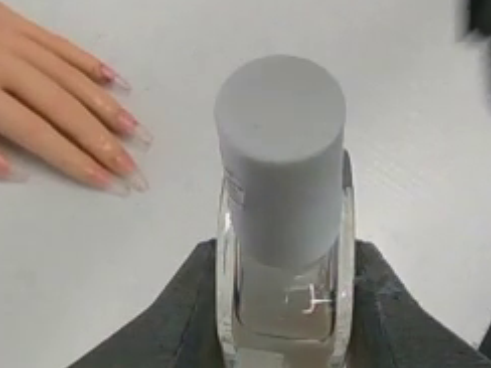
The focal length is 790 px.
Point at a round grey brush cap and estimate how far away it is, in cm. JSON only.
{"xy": [282, 105], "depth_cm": 9.2}
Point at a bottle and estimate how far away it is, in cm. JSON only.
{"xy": [286, 214], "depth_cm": 9.7}
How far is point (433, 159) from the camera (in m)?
0.453
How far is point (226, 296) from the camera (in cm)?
11.5
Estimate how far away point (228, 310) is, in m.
0.115
